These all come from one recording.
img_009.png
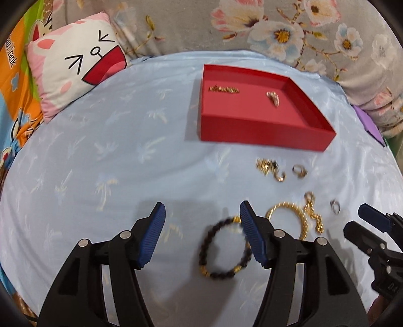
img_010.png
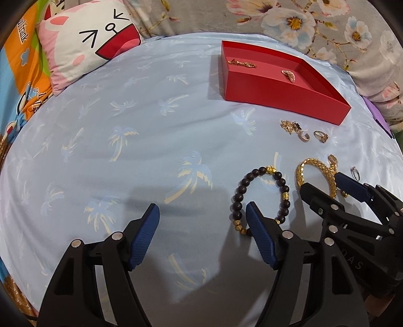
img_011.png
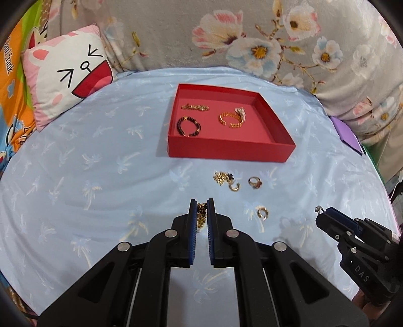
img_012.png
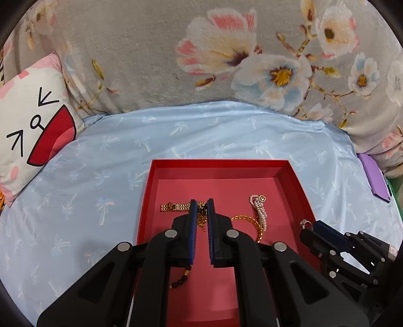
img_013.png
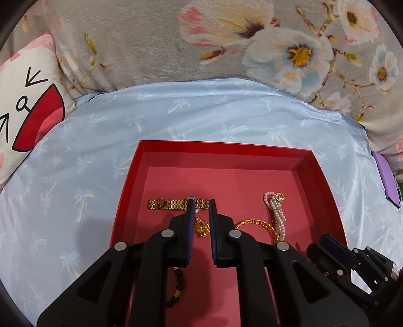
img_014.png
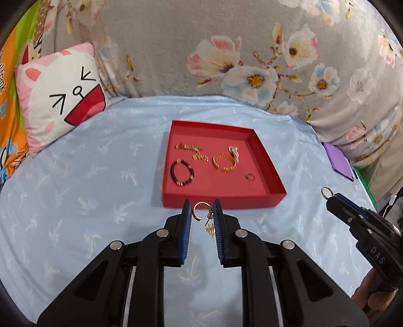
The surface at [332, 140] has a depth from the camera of 59.1 centimeters.
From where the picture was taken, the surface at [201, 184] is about 32.9 centimeters away.
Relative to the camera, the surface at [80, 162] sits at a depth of 30.5 centimeters.
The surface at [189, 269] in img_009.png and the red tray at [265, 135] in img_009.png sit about 20.2 centimeters from each other.
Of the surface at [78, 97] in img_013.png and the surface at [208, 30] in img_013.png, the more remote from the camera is the surface at [78, 97] in img_013.png.
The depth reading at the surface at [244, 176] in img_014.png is 36.6 centimeters.
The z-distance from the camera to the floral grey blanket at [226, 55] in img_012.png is 28.9 centimeters.
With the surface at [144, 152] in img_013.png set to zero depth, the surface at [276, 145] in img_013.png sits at 5.2 centimeters.
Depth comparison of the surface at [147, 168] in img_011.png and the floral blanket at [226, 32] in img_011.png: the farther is the floral blanket at [226, 32] in img_011.png.
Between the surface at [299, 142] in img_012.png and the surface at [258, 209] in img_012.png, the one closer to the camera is the surface at [258, 209] in img_012.png.
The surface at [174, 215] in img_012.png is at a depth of 22.6 centimeters.
